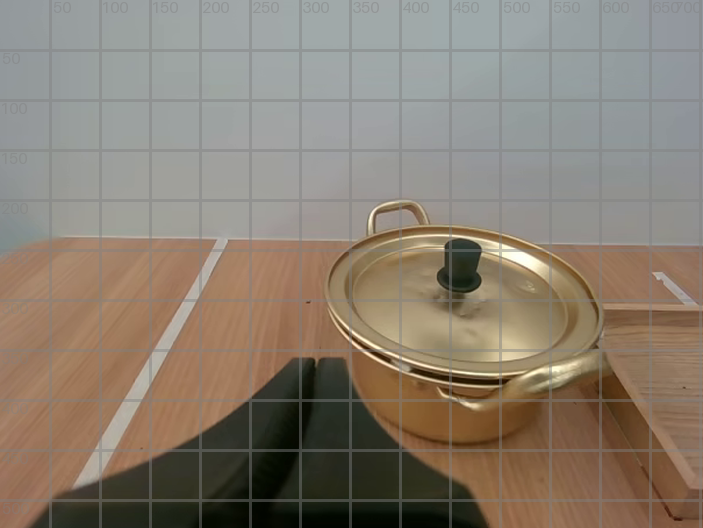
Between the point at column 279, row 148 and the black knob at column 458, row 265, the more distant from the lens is the point at column 279, row 148.
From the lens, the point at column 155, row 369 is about 0.326m away.
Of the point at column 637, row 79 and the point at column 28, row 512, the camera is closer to the point at column 28, row 512.
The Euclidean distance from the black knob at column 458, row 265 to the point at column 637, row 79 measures 0.293m.
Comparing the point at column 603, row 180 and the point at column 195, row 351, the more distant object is the point at column 603, row 180.
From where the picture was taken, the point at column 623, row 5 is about 0.371m away.
